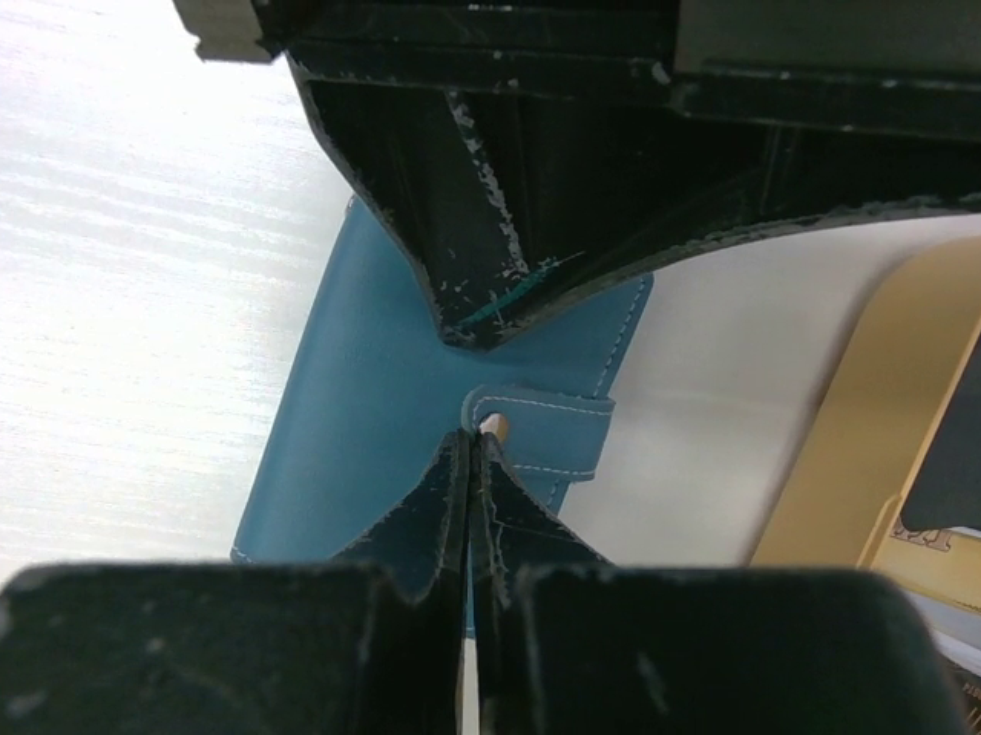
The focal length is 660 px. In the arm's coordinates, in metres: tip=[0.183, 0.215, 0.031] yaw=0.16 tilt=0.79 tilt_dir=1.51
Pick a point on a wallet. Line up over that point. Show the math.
Wallet: at (387, 389)
Going straight down, the gripper lands at: (449, 422)
Error right in the image ≈ -0.017 m
Error up in the image ≈ 0.012 m
Image right, in the arm's axes = (cos(yaw), sin(yaw)) = (cos(0.16), sin(0.16)) = (0.987, 0.159)
Image up, in the arm's axes = (-sin(yaw), cos(yaw)) = (-0.159, 0.987)
Move = error right * image right + error up * image up = -0.017 * (0.987, 0.159) + 0.012 * (-0.159, 0.987) = (-0.019, 0.009) m
Target = tip + move = (0.183, 0.215) + (-0.019, 0.009) = (0.164, 0.224) m
Distance to move = sqrt((-0.019)^2 + 0.009^2) = 0.021 m
Already lined up (within 0.02 m)? 0.021 >= 0.02, so no
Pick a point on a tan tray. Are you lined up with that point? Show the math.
Tan tray: at (974, 284)
Going straight down, the gripper lands at: (449, 422)
Error right in the image ≈ 0.120 m
Error up in the image ≈ 0.036 m
Image right, in the arm's axes = (cos(yaw), sin(yaw)) = (cos(0.16), sin(0.16)) = (0.987, 0.159)
Image up, in the arm's axes = (-sin(yaw), cos(yaw)) = (-0.159, 0.987)
Move = error right * image right + error up * image up = 0.120 * (0.987, 0.159) + 0.036 * (-0.159, 0.987) = (0.113, 0.055) m
Target = tip + move = (0.183, 0.215) + (0.113, 0.055) = (0.296, 0.270) m
Distance to move = sqrt(0.113^2 + 0.055^2) = 0.126 m
Lined up (within 0.02 m)? 0.126 >= 0.02, so no
